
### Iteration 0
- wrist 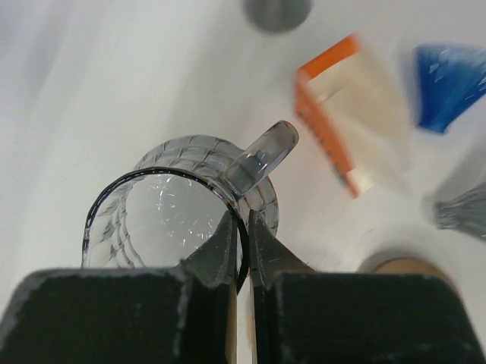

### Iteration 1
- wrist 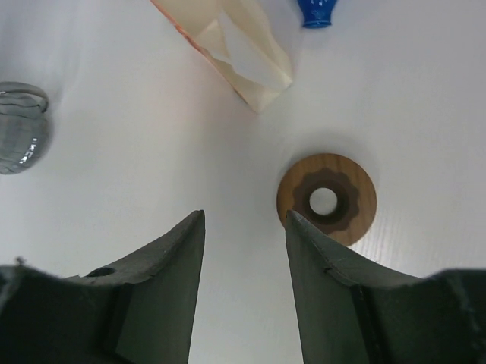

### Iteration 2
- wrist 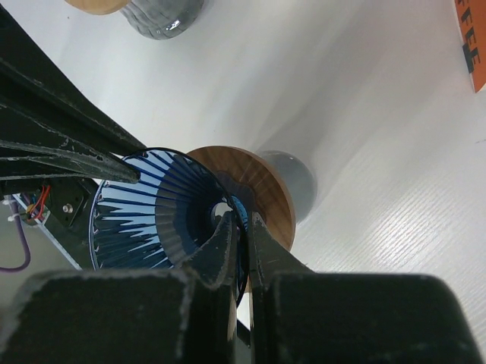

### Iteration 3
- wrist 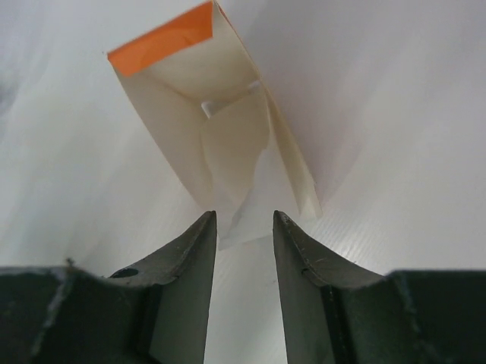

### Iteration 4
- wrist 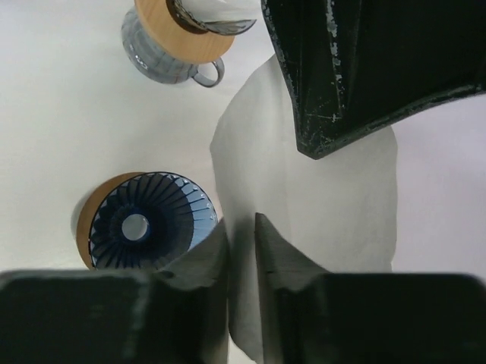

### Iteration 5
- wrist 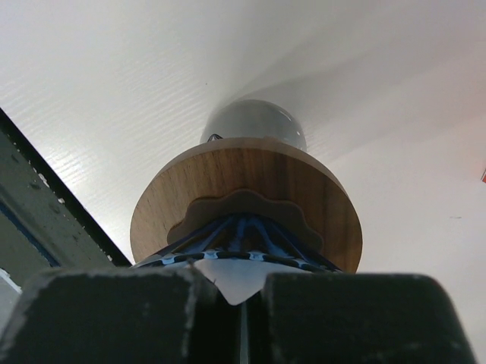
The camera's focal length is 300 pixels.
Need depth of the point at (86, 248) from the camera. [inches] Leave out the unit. 12.1
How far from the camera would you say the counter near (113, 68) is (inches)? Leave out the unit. 9.3
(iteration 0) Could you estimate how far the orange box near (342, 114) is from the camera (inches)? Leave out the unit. 9.4
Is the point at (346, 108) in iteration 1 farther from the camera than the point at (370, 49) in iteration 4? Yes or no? yes
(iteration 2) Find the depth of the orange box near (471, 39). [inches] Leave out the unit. 9.0
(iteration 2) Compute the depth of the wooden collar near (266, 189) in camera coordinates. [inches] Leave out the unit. 7.1
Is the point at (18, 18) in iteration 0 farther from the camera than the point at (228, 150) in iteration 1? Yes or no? yes
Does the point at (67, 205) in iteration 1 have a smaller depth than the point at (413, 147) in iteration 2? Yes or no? no
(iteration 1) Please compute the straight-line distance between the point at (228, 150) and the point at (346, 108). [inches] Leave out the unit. 5.5
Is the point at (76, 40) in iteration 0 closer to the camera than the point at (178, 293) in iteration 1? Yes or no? no
